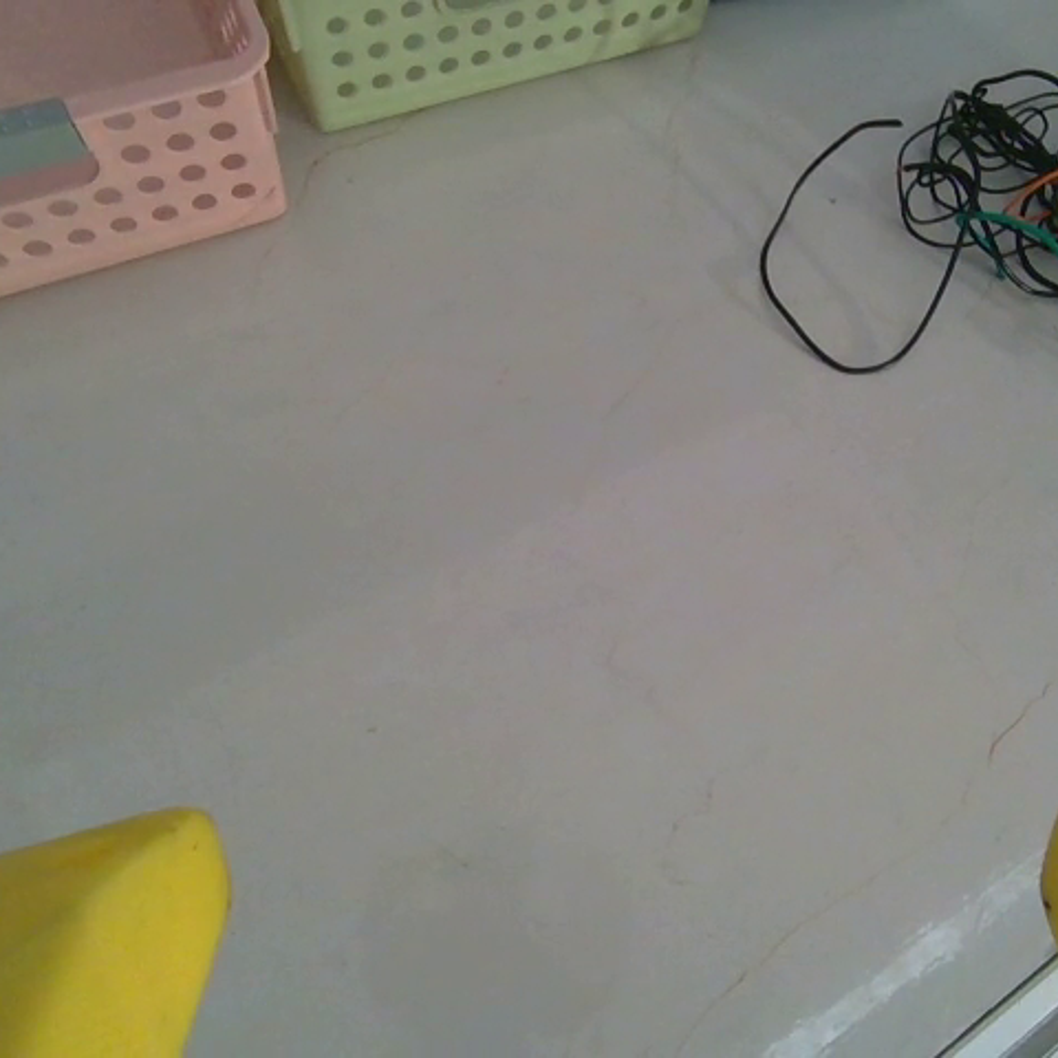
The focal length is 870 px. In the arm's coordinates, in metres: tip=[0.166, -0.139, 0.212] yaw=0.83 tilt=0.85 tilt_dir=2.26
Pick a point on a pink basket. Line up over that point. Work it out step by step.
Pink basket: pixel (210, 120)
Where the gripper would land: (534, 870)
Offset right in the picture ~ -0.120 m
Offset up in the picture ~ 0.233 m
Picture right, in the arm's axes = (cos(yaw), sin(yaw)) = (cos(0.83), sin(0.83)) = (0.675, 0.738)
Picture up, in the arm's axes = (-sin(yaw), cos(yaw)) = (-0.738, 0.675)
Move = offset right * picture right + offset up * picture up = -0.120 * (0.675, 0.738) + 0.233 * (-0.738, 0.675) = (-0.253, 0.069) m
Target = tip + move = (0.166, -0.139) + (-0.253, 0.069) = (-0.087, -0.070) m
Length of the move = sqrt((-0.253)**2 + 0.069**2) = 0.262 m
Already lined up (within 0.02 m)? 0.262 >= 0.02, so no
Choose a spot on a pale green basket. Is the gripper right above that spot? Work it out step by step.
Pale green basket: pixel (366, 60)
Where the gripper would land: (534, 870)
Offset right in the picture ~ -0.078 m
Offset up in the picture ~ 0.296 m
Picture right, in the arm's axes = (cos(yaw), sin(yaw)) = (cos(0.83), sin(0.83)) = (0.675, 0.738)
Picture up, in the arm's axes = (-sin(yaw), cos(yaw)) = (-0.738, 0.675)
Move = offset right * picture right + offset up * picture up = -0.078 * (0.675, 0.738) + 0.296 * (-0.738, 0.675) = (-0.271, 0.142) m
Target = tip + move = (0.166, -0.139) + (-0.271, 0.142) = (-0.105, 0.003) m
Length of the move = sqrt((-0.271)**2 + 0.142**2) = 0.306 m
Lined up (within 0.02 m)? 0.306 >= 0.02, so no
